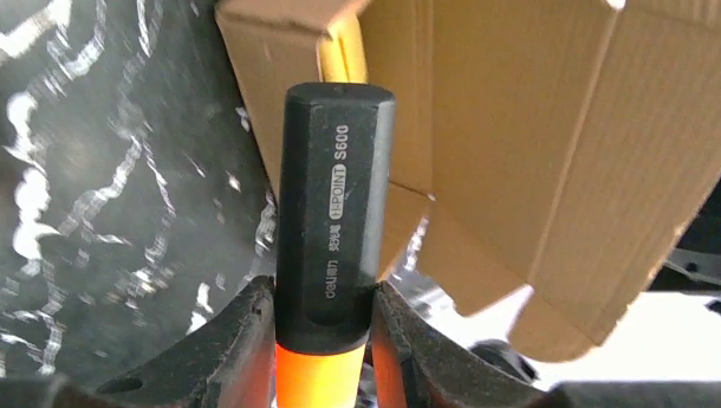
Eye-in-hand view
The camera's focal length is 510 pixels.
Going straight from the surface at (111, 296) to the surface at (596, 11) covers 8.1 in.
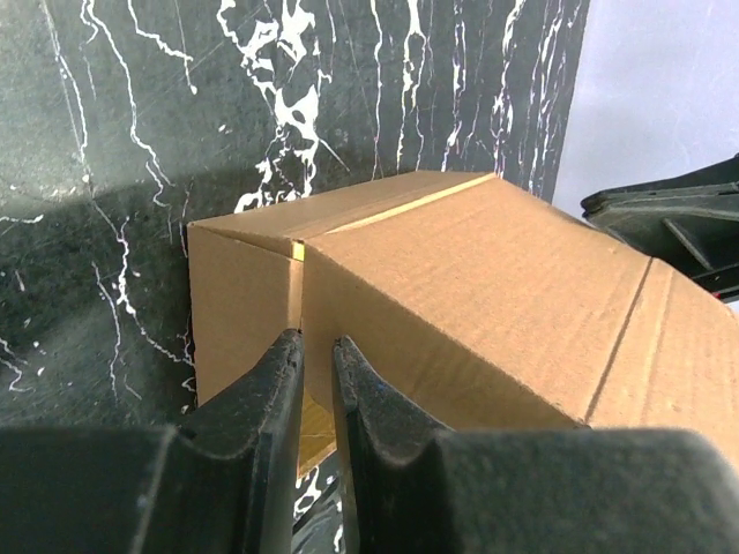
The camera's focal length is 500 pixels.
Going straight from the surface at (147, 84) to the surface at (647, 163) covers 24.4 in.
